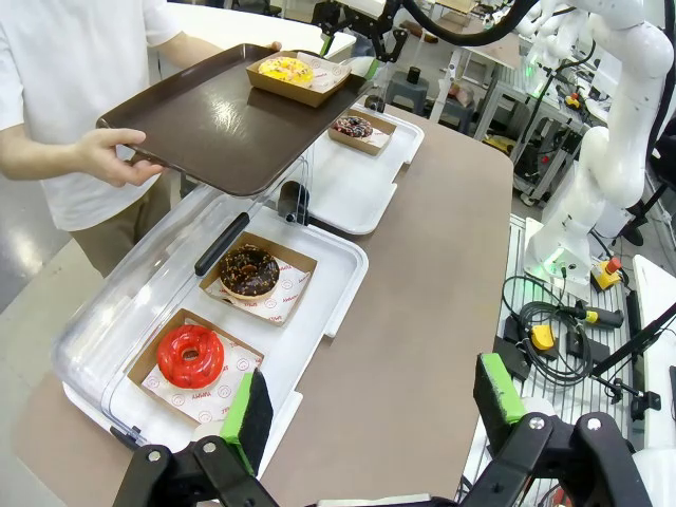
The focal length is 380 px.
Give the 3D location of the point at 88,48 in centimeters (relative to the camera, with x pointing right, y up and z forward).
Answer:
(-41.8, 35.4, 47.7)

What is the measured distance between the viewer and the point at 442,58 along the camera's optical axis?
4.143m

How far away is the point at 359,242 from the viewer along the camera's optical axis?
2.291 ft

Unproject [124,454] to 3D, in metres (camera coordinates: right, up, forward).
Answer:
(-0.275, -0.254, 0.397)

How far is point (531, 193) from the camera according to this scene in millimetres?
2406

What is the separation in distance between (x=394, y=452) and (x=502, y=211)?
0.612 meters

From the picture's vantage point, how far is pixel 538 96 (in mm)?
1932

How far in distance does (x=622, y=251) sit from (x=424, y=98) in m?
1.848

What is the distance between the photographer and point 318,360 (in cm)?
54.1

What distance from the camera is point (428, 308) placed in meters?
0.633

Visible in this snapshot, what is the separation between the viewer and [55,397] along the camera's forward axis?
0.414 metres

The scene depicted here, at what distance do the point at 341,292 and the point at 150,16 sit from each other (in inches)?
25.66

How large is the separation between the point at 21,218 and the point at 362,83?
6.711ft

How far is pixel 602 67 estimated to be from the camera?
1755 millimetres

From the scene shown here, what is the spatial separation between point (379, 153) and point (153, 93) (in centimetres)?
52.6

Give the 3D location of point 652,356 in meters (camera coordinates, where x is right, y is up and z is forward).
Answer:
(0.820, -0.255, 0.729)

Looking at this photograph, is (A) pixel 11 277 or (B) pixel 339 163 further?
(A) pixel 11 277

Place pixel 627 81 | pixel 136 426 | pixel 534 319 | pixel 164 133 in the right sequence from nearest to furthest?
1. pixel 136 426
2. pixel 164 133
3. pixel 627 81
4. pixel 534 319

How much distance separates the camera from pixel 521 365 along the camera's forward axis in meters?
0.739

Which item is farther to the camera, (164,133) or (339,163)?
(339,163)

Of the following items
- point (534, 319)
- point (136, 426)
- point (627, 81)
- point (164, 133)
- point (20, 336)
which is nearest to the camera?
point (136, 426)

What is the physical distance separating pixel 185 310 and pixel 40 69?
18.17 inches

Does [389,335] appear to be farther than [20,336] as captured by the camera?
No
